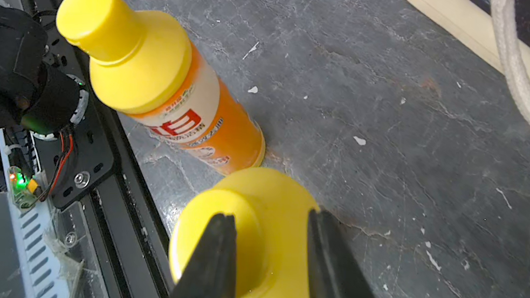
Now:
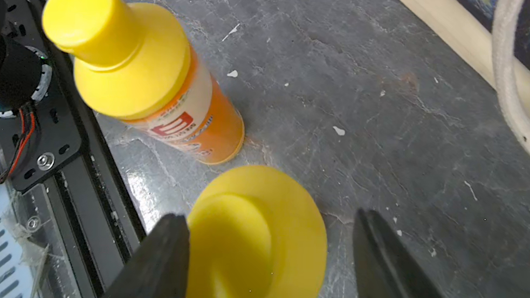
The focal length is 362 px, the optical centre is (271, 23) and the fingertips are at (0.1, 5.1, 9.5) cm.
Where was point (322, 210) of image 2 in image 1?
[345, 222]
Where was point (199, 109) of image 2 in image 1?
[206, 109]
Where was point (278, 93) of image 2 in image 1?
[297, 106]
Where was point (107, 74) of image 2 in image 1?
[112, 68]
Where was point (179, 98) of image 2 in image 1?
[183, 94]
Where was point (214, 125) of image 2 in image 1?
[226, 130]
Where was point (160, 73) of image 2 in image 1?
[161, 68]
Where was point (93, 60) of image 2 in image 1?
[98, 55]
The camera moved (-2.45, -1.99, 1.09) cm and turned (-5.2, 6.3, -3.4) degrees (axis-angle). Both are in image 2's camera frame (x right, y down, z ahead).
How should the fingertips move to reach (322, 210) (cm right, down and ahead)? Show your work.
In image 1: (345, 222)
Lens distortion: small
Without the rotation = (345, 222) rotated by (5.2, -6.3, 3.4) degrees = (292, 181)
Disparity in x = 292 - 322 = -30 px
Pixels from centre = 292 - 271 = 21 px
Depth = (focal length * move right - pixels from centre * move ahead) / disparity = (362 * (-2.45) - 21 * 1.09) / (-30) = (-886.9 - 22.89) / (-30) = -909.79 / (-30) = 30.3 cm
Right of the camera: about 4.3 cm
Down from the camera: about 14.7 cm
From the fingertips = (right, down, depth) - fingertips = (4.3, 14.7, 30.3) - (0.1, 5.1, 9.5) = (4.2, 9.6, 20.8) cm
If I closed now, would that point be between the fingertips? no
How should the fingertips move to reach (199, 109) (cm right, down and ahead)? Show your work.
In image 1: (206, 109)
Lens distortion: small
Without the rotation = (206, 109) rotated by (5.2, -6.3, 3.4) degrees = (161, 72)
Disparity in x = 161 - 199 = -38 px
Pixels from centre = 161 - 271 = -110 px
Depth = (focal length * move right - pixels from centre * move ahead) / disparity = (362 * (-2.45) - (-110) * 1.09) / (-38) = (-886.9 - (-119.9)) / (-38) = -767 / (-38) = 20.2 cm
Right of the camera: about -4.0 cm
Down from the camera: about 4.5 cm
From the fingertips = (right, down, depth) - fingertips = (-4.0, 4.5, 20.2) - (0.1, 5.1, 9.5) = (-4.1, -0.6, 10.7) cm
If I closed now, would that point be between the fingertips? no
